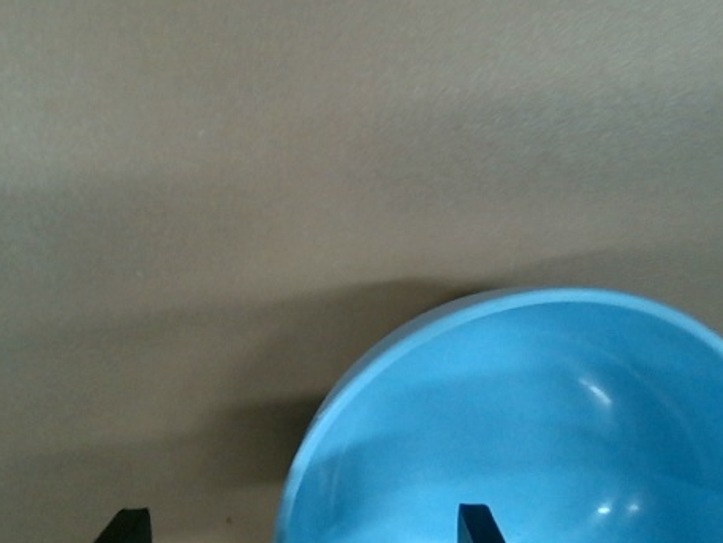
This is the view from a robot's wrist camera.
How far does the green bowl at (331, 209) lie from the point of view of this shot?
No green bowl in view
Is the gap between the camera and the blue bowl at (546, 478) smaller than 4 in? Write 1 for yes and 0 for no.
0
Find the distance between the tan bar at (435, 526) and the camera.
Not in the image
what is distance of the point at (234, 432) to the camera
8 in
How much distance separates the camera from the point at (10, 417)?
7 in
